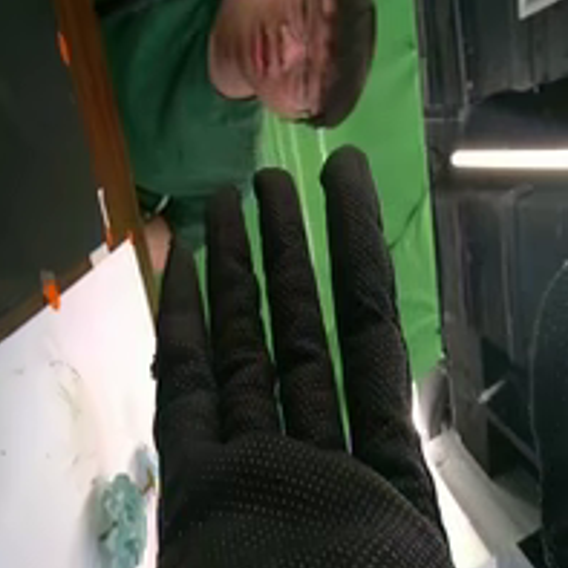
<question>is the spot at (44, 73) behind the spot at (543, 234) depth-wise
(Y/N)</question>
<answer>N</answer>
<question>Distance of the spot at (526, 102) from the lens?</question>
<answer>approx. 2.16 metres</answer>
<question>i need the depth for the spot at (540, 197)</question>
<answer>approx. 2.08 metres</answer>
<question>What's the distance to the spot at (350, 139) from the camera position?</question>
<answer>approx. 1.53 metres</answer>
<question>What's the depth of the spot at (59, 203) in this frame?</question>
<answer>approx. 0.27 metres</answer>
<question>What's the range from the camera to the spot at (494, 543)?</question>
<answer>approx. 2.75 metres</answer>
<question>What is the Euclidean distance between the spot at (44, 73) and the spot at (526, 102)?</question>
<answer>approx. 2.68 metres</answer>
